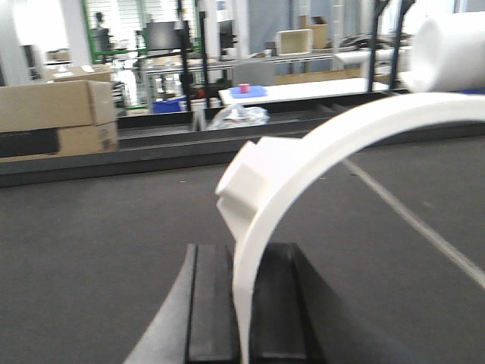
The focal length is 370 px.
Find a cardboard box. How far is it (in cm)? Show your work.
Position in the image: (78, 102)
Opposite edges: (55, 82), (58, 126)
Span in pixels = sqrt((58 - 55)^2 + (126 - 82)^2) = 44 px
Physical span ≈ 11.8 cm
Depth = focal length * physical span / span in pixels = 370 * 11.8 / 44 = 99.2 cm
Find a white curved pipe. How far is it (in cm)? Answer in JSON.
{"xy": [271, 171], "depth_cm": 9.6}
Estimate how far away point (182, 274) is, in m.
0.095
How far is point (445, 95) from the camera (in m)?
0.090
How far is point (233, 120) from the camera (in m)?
1.749
